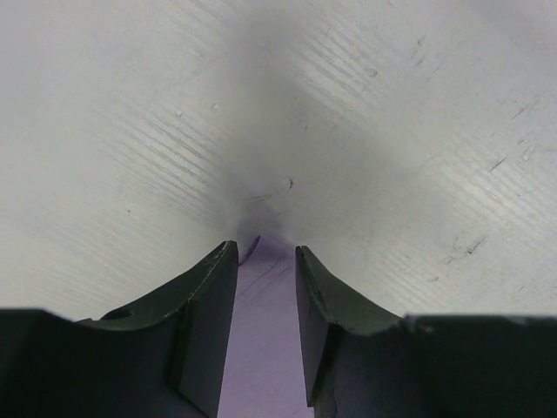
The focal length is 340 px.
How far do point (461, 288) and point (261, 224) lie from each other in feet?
0.36

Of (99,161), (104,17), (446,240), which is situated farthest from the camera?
(446,240)

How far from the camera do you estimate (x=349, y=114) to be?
13.6cm

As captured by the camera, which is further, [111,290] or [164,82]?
[111,290]

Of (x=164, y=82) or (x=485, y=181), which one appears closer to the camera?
(x=164, y=82)

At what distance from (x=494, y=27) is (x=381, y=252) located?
0.10 m

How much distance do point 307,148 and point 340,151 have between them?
0.01 metres

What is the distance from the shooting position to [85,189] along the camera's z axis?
14.8cm

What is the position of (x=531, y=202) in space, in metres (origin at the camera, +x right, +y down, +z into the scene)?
(0.117, -0.005, 0.155)

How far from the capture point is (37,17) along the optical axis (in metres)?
0.12

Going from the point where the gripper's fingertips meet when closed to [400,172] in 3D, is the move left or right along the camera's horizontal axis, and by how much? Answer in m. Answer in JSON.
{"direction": "right", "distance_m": 0.059}

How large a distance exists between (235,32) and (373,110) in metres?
0.06

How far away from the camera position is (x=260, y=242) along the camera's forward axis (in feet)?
0.53

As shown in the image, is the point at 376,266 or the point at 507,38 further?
the point at 376,266

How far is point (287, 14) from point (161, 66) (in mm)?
50

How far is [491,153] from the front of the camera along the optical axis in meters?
0.14

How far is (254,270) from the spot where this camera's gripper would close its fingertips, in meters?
0.02

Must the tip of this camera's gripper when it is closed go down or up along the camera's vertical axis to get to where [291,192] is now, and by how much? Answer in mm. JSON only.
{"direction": "up", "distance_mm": 26}

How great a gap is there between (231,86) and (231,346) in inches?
5.39

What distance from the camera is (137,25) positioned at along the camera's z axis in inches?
4.75

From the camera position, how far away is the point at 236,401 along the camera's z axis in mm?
213

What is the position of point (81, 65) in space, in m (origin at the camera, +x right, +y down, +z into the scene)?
(-0.073, -0.055, 0.126)

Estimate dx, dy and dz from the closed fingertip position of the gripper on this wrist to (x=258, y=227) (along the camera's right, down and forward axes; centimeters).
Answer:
(-0.3, -1.0, 0.9)

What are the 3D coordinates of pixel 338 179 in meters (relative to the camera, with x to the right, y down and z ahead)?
(0.027, -0.014, 0.148)

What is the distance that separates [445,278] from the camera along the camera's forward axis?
17.3 cm

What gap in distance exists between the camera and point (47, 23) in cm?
12.0

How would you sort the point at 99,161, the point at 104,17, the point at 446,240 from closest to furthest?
the point at 104,17
the point at 99,161
the point at 446,240
